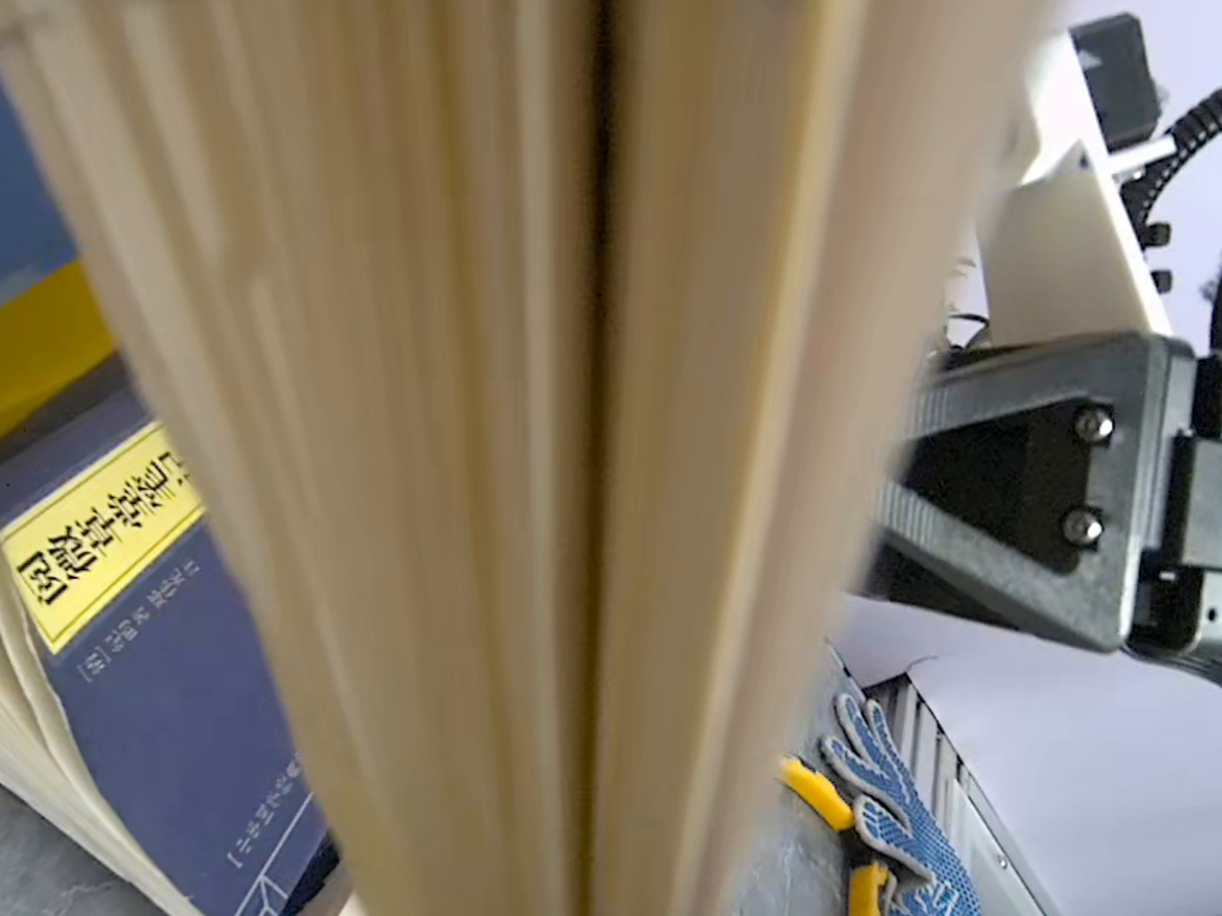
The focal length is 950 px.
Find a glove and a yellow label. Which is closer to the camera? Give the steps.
Glove: pixel (939, 904), depth ≈ 59.3 cm
Yellow label: pixel (120, 510), depth ≈ 28.0 cm
Compare the depths: 28.0 < 59.3
Closer to the camera: yellow label
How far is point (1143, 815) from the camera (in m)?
0.710
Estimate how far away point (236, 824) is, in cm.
26.1
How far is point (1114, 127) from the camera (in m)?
0.235
